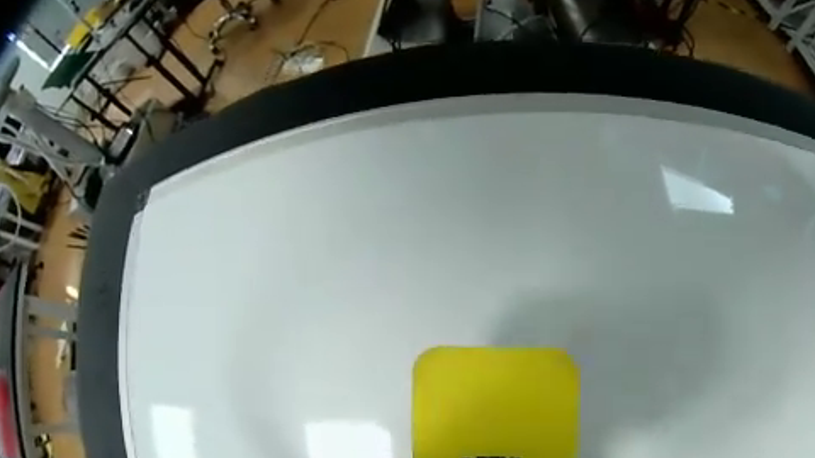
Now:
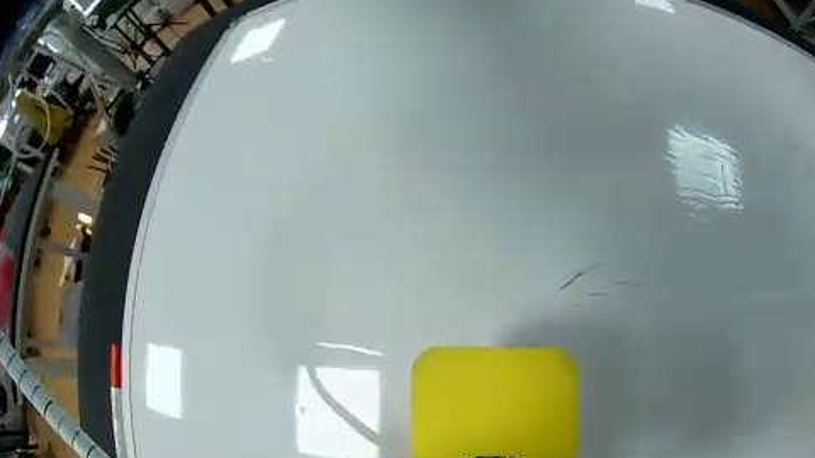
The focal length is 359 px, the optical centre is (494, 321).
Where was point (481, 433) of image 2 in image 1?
moved
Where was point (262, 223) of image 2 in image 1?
out of view
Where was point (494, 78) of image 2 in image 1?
hidden
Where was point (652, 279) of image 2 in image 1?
out of view
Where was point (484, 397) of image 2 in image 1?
moved
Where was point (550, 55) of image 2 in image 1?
hidden
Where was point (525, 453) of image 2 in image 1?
moved
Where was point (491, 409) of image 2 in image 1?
moved
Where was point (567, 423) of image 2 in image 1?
moved
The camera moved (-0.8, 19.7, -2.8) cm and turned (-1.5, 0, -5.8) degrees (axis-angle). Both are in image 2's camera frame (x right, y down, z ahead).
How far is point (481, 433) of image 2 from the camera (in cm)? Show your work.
In image 1: it moved, so can't triangulate
Depth ≈ 9.3 cm
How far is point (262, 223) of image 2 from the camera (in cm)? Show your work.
In image 1: out of view, so can't triangulate
Depth ≈ 18.2 cm
